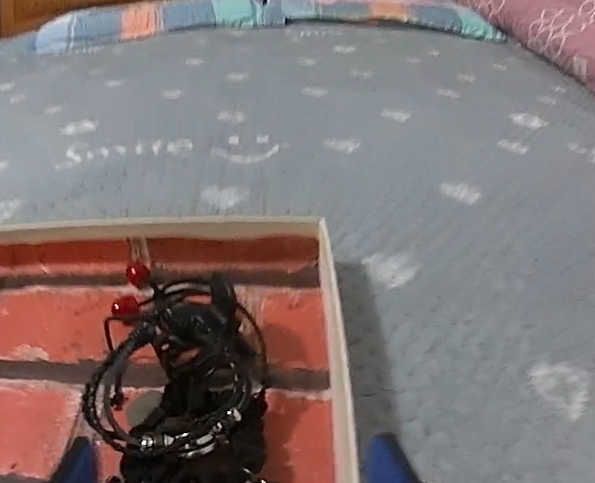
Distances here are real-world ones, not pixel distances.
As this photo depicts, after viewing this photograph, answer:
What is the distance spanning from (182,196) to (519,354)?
0.286m

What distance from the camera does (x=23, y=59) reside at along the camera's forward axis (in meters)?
1.080

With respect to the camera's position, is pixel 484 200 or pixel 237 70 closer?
pixel 484 200

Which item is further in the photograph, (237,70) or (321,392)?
(237,70)

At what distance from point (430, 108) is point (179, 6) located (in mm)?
895

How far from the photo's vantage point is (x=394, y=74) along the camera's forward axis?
789 millimetres

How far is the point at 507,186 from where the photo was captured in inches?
17.21

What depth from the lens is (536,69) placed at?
0.940 metres

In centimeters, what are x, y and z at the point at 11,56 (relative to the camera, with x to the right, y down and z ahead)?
(-75.5, -54.0, 113.7)

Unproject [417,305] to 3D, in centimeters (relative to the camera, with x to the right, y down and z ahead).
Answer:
(7.3, 3.7, 29.5)

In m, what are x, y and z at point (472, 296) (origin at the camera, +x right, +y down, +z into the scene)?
(0.112, 0.032, 0.301)

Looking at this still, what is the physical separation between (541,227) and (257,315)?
0.825 feet

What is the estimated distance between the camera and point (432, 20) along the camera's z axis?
3.998 feet

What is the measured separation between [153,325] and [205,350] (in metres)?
0.033

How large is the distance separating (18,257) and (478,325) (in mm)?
307

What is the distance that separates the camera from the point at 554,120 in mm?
638

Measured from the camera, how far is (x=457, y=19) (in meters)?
1.218

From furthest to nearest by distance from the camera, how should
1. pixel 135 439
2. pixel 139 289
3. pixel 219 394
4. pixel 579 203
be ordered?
1. pixel 579 203
2. pixel 139 289
3. pixel 219 394
4. pixel 135 439

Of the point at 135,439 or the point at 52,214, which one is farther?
the point at 52,214

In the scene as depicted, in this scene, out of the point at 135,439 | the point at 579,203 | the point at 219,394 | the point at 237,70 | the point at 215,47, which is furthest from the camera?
the point at 215,47

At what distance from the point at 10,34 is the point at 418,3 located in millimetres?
1348

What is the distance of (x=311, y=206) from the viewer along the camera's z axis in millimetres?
395

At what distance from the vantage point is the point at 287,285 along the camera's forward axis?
0.304 m
